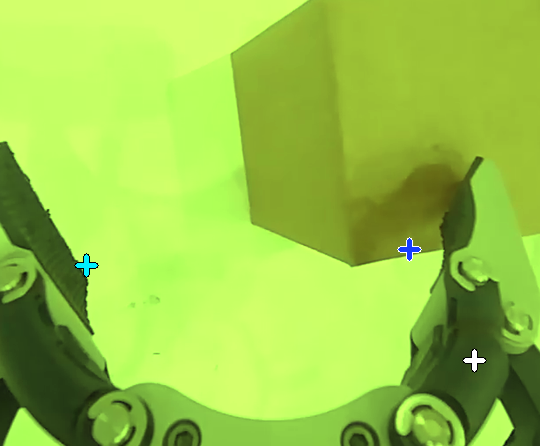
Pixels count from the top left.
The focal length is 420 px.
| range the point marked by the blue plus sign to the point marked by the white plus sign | 5.7 centimeters |
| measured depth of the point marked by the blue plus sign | 12.9 centimeters |
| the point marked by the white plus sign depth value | 7.5 centimeters |
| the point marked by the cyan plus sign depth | 17.1 centimeters |
